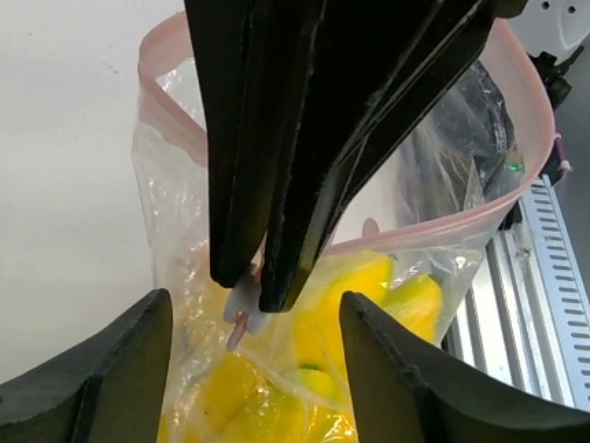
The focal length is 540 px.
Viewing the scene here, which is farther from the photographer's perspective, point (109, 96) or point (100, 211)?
point (109, 96)

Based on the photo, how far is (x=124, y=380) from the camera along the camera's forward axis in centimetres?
9.3

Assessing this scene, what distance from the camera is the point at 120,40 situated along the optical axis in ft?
1.944

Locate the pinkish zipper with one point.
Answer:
[430,224]

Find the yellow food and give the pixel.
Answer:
[238, 412]

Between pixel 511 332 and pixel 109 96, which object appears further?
pixel 109 96

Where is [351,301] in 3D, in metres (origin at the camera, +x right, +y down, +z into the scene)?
(0.015, 0.021, 0.139)

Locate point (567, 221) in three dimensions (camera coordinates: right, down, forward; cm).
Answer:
(27.0, 0.0, 54.4)

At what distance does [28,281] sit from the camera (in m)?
0.415

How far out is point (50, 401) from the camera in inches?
2.81

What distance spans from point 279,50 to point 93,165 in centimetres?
44.4

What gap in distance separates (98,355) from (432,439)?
58mm

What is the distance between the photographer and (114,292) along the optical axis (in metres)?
0.422

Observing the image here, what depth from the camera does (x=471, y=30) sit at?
11.9 centimetres

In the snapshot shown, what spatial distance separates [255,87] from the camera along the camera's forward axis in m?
0.090

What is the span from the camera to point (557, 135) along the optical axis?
605 mm

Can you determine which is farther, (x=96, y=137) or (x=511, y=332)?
(x=96, y=137)
